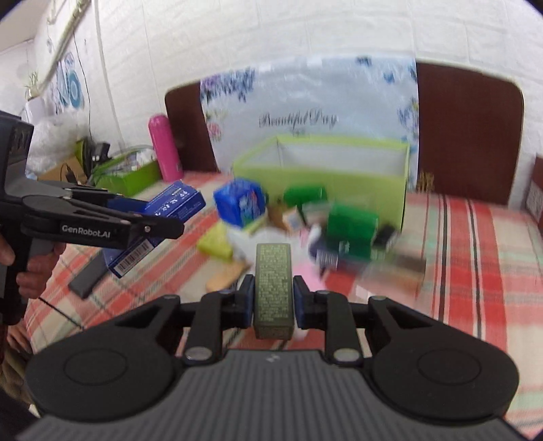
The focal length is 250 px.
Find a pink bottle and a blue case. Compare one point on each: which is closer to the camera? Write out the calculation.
Pink bottle: at (159, 123), depth ≈ 60.8 cm
Blue case: at (240, 201), depth ≈ 35.8 cm
Depths: 35.8 < 60.8
Closer to the camera: blue case
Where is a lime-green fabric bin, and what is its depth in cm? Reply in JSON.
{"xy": [374, 166], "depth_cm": 44.7}
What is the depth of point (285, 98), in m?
0.469
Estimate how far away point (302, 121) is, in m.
0.481
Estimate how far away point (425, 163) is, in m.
0.397
